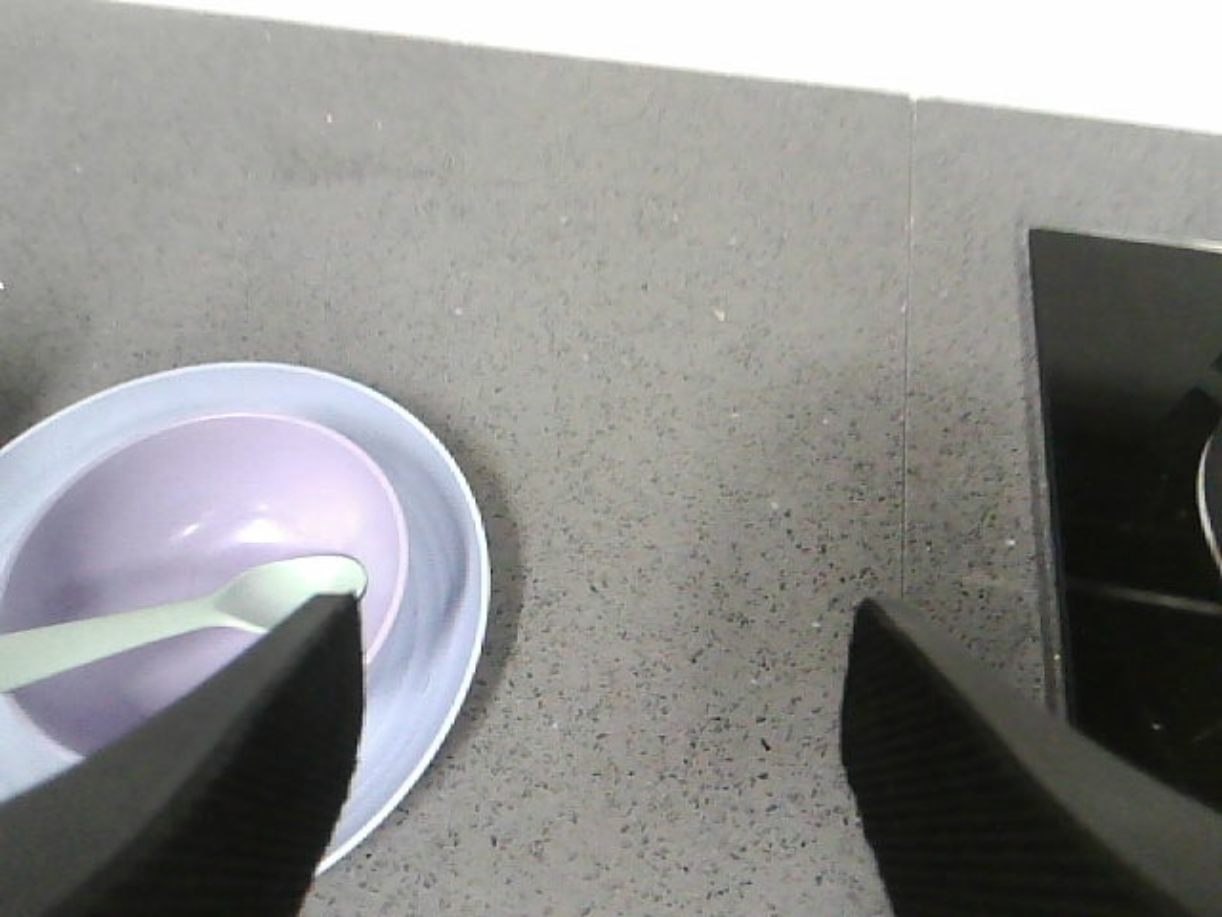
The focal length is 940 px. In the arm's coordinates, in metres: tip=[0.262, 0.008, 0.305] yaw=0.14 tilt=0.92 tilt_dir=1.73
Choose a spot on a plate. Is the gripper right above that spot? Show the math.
Plate: at (417, 679)
Where the gripper would land: (614, 885)
Error right in the image ≈ -0.073 m
Error up in the image ≈ 0.068 m
Image right, in the arm's axes = (cos(yaw), sin(yaw)) = (cos(0.14), sin(0.14)) = (0.990, 0.140)
Image up, in the arm's axes = (-sin(yaw), cos(yaw)) = (-0.140, 0.990)
Move = error right × image right + error up × image up = -0.073 × (0.990, 0.140) + 0.068 × (-0.140, 0.990) = (-0.082, 0.057) m
Goal = tip + move = (0.262, 0.008) + (-0.082, 0.057) = (0.180, 0.065) m
Distance to move = √((-0.082)² + 0.057²) = 0.100 m
Lined up (within 0.02 m)? 0.100 ≥ 0.02, so no
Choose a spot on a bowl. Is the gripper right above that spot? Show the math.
Bowl: at (218, 495)
Where the gripper would land: (614, 885)
Error right in the image ≈ -0.156 m
Error up in the image ≈ 0.135 m
Image right, in the arm's axes = (cos(yaw), sin(yaw)) = (cos(0.14), sin(0.14)) = (0.990, 0.140)
Image up, in the arm's axes = (-sin(yaw), cos(yaw)) = (-0.140, 0.990)
Move = error right × image right + error up × image up = -0.156 × (0.990, 0.140) + 0.135 × (-0.140, 0.990) = (-0.173, 0.112) m
Goal = tip + move = (0.262, 0.008) + (-0.173, 0.112) = (0.089, 0.120) m
Distance to move = √((-0.173)² + 0.112²) = 0.206 m
Lined up (within 0.02 m)? 0.206 ≥ 0.02, so no
